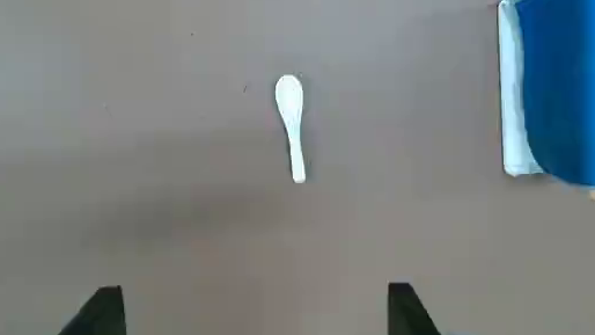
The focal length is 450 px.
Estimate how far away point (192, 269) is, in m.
0.641
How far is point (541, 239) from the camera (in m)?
0.635
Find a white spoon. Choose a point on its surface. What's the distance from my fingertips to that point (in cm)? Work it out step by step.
Where the fingertips would meet: pixel (260, 286), depth ≈ 15.6 cm
White spoon: pixel (289, 93), depth ≈ 59.8 cm
Ahead = object depth - fingertip depth = 59.8 - 15.6 = 44.2 cm
Right of the fingertips ≈ 1.5 cm
Down from the fingertips ≈ -10.3 cm
Total distance = √(ahead² + right² + down²) = √(44.2² + 1.5² + (-10.3)²) = 45.4 cm
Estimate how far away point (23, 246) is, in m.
0.637
